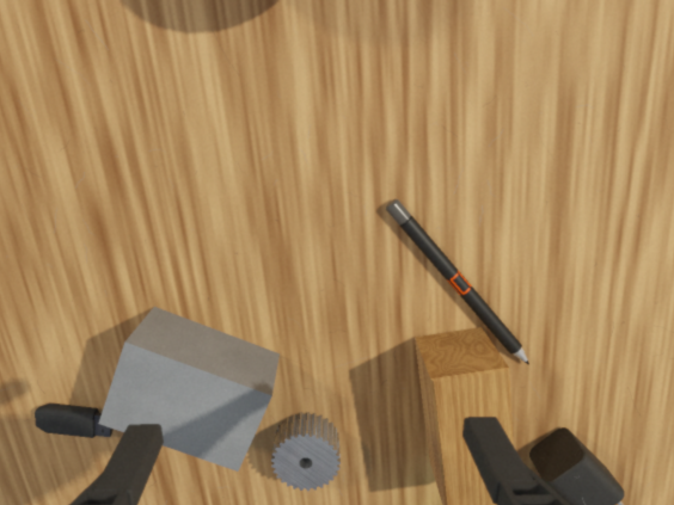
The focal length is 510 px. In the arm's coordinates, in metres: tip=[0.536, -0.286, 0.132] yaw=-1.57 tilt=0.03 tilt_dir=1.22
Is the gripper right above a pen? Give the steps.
Pen: pixel (454, 278)
Where the gripper would land: (318, 283)
Offset right in the picture ≈ 0.069 m
Offset up in the picture ≈ 0.005 m
Picture right, in the arm's axes = (cos(yaw), sin(yaw)) = (cos(-1.57), sin(-1.57)) = (0.001, -1.000)
Picture up, in the arm's axes = (-sin(yaw), cos(yaw)) = (1.000, 0.001)
Move = offset right × picture right + offset up × picture up = 0.069 × (0.001, -1.000) + 0.005 × (1.000, 0.001) = (0.005, -0.069) m
Target = tip + move = (0.536, -0.286) + (0.005, -0.069) = (0.541, -0.355) m
Length of the move = √(0.005² + (-0.069)²) = 0.069 m
Lined up (within 0.02 m)? 0.069 ≥ 0.02, so no
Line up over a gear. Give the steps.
Gear: pixel (306, 451)
Where the gripper would land: (318, 283)
Offset right in the picture ≈ -0.008 m
Offset up in the picture ≈ -0.091 m
Picture right, in the arm's axes = (cos(yaw), sin(yaw)) = (cos(-1.57), sin(-1.57)) = (0.001, -1.000)
Picture up, in the arm's axes = (-sin(yaw), cos(yaw)) = (1.000, 0.001)
Move = offset right × picture right + offset up × picture up = -0.008 × (0.001, -1.000) + (-0.091) × (1.000, 0.001) = (-0.091, 0.008) m
Target = tip + move = (0.536, -0.286) + (-0.091, 0.008) = (0.445, -0.278) m
Length of the move = √((-0.091)² + 0.008²) = 0.091 m
Lined up to begin with (within 0.02 m)? 0.091 ≥ 0.02, so no
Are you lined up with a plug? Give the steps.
Plug: pixel (71, 420)
Where the gripper would land: (318, 283)
Offset right in the picture ≈ -0.142 m
Offset up in the picture ≈ -0.078 m
Picture right, in the arm's axes = (cos(yaw), sin(yaw)) = (cos(-1.57), sin(-1.57)) = (0.001, -1.000)
Picture up, in the arm's axes = (-sin(yaw), cos(yaw)) = (1.000, 0.001)
Move = offset right × picture right + offset up × picture up = -0.142 × (0.001, -1.000) + (-0.078) × (1.000, 0.001) = (-0.078, 0.142) m
Target = tip + move = (0.536, -0.286) + (-0.078, 0.142) = (0.458, -0.144) m
Length of the move = √((-0.078)² + 0.142²) = 0.162 m
Lined up (within 0.02 m)? 0.162 ≥ 0.02, so no
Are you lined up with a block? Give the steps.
Block: pixel (192, 387)
Where the gripper would land: (318, 283)
Offset right in the picture ≈ -0.060 m
Offset up in the picture ≈ -0.036 m
Picture right, in the arm's axes = (cos(yaw), sin(yaw)) = (cos(-1.57), sin(-1.57)) = (0.001, -1.000)
Picture up, in the arm's axes = (-sin(yaw), cos(yaw)) = (1.000, 0.001)
Move = offset right × picture right + offset up × picture up = -0.060 × (0.001, -1.000) + (-0.036) × (1.000, 0.001) = (-0.036, 0.060) m
Target = tip + move = (0.536, -0.286) + (-0.036, 0.060) = (0.500, -0.226) m
Length of the move = √((-0.036)² + 0.060²) = 0.070 m
Lined up (within 0.02 m)? 0.070 ≥ 0.02, so no
